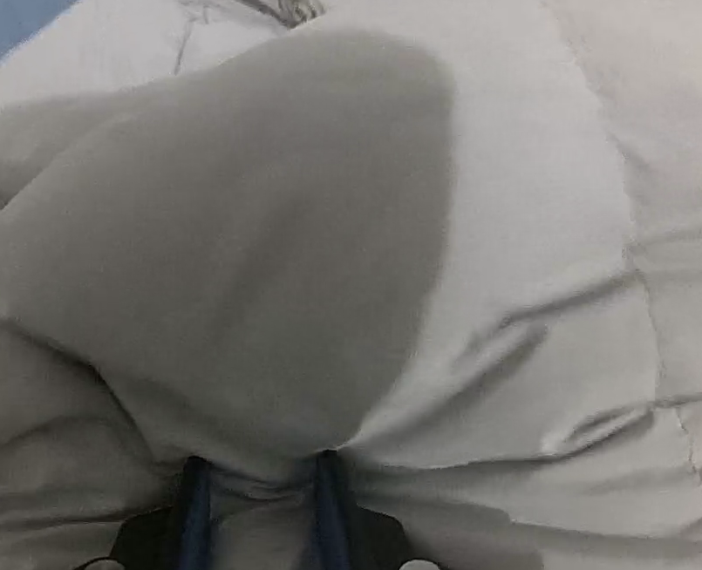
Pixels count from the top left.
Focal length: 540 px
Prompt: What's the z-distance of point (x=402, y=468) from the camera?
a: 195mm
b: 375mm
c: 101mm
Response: c

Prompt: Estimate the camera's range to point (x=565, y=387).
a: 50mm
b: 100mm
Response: b

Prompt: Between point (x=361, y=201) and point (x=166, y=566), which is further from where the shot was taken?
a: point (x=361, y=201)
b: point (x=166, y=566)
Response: a

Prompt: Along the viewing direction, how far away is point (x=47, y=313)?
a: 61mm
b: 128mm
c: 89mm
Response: c

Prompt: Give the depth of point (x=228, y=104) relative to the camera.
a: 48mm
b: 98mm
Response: b

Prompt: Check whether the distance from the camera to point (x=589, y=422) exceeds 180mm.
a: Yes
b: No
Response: b

